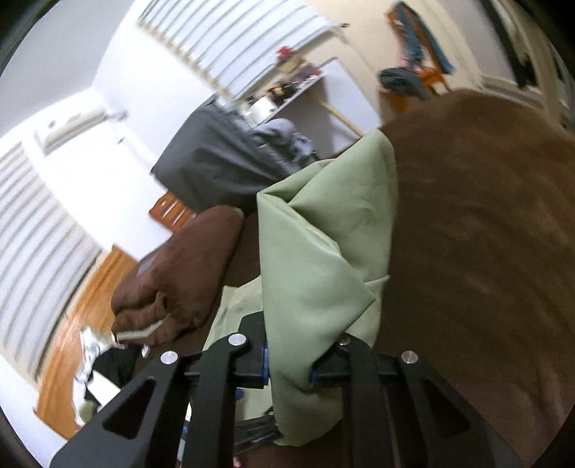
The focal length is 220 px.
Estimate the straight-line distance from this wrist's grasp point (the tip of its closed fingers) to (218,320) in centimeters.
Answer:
38.4

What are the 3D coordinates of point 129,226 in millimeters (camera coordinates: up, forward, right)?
(89, 1408, -1213)

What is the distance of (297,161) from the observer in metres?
0.74

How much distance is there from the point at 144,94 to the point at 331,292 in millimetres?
2223

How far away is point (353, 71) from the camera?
116.4 cm

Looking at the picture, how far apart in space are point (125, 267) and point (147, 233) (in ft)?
1.31

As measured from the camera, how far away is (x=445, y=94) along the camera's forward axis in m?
0.41

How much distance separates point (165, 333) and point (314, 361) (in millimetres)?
742

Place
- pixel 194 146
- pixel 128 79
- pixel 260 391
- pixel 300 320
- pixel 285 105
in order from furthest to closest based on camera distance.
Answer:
pixel 128 79
pixel 285 105
pixel 194 146
pixel 260 391
pixel 300 320

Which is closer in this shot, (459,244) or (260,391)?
(459,244)

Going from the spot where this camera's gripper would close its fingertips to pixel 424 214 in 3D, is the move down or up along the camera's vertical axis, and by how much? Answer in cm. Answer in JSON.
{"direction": "up", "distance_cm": 7.1}

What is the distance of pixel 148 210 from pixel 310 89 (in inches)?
60.94

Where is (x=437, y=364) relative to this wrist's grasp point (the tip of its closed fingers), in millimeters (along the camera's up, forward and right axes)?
(-84, 22, 144)

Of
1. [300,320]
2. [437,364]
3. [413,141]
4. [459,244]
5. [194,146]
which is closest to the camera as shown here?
[300,320]

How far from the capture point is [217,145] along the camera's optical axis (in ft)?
2.11

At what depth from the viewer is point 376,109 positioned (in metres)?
1.33

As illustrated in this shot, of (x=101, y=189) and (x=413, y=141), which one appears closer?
(x=413, y=141)

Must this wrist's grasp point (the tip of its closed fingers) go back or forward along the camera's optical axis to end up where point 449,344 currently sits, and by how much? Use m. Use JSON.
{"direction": "forward", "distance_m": 0.025}

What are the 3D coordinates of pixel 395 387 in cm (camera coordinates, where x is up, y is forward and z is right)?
(-5.5, 6.1, 4.0)

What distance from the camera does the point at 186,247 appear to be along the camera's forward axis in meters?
0.61

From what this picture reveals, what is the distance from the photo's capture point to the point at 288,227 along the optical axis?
85 mm

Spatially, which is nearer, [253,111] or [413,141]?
[413,141]

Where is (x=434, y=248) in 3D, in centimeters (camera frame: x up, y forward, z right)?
(-1.3, 23.7, 18.8)

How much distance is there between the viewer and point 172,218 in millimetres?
1736

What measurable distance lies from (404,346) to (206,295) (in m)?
0.52

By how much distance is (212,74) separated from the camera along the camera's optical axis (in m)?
1.23

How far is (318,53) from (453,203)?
1.47 metres
